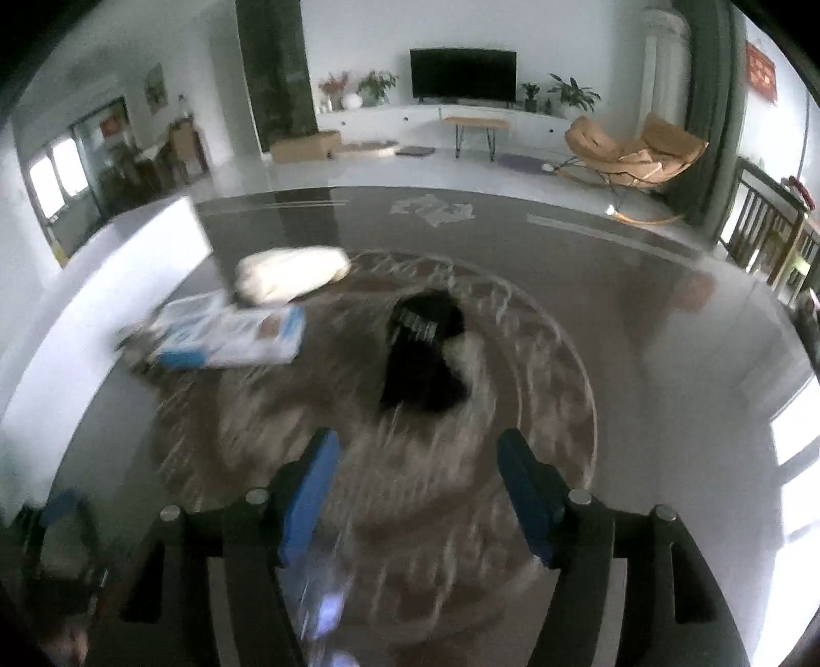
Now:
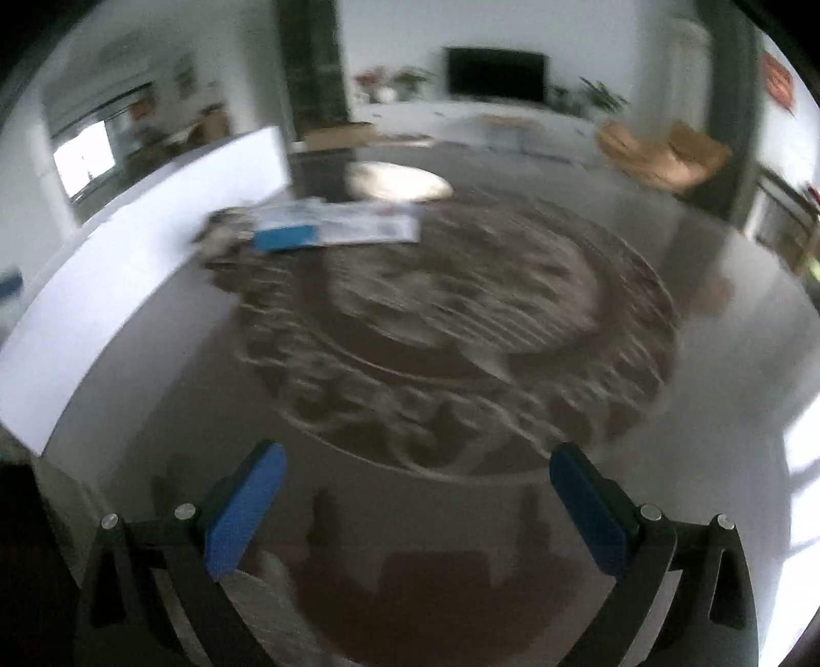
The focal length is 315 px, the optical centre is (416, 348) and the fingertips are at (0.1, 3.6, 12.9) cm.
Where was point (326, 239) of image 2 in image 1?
[218, 361]
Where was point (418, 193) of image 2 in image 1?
[312, 283]
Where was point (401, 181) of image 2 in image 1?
[286, 278]
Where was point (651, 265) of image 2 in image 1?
[578, 353]
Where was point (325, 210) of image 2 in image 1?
[217, 325]
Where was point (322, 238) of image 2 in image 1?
[214, 360]
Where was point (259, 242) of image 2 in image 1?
[163, 364]
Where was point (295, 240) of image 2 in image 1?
[192, 364]
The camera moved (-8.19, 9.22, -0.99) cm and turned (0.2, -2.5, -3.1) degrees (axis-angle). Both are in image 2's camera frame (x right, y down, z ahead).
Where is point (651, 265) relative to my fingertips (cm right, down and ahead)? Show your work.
Match in image 1: (578, 353)
Lens distortion: too large to triangulate
Depth by eye ≈ 22.4 cm
Right of the camera ≈ 21.8 cm
Down from the camera ≈ -7.8 cm
From the fingertips = (right, down, depth) − fingertips = (21.8, -7.8, 22.4) − (0.1, 3.6, 12.9) = (21.7, -11.4, 9.5) cm
Between the fingers? no
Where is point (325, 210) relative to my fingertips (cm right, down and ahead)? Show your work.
Match in image 1: (217, 325)
Lens distortion: too large to triangulate
Depth by eye ≈ 24.9 cm
Right of the camera ≈ -8.0 cm
Down from the camera ≈ -12.1 cm
From the fingertips = (right, down, depth) − fingertips = (-8.0, -12.1, 24.9) − (0.1, 3.6, 12.9) = (-8.1, -15.7, 12.0) cm
Between the fingers? no
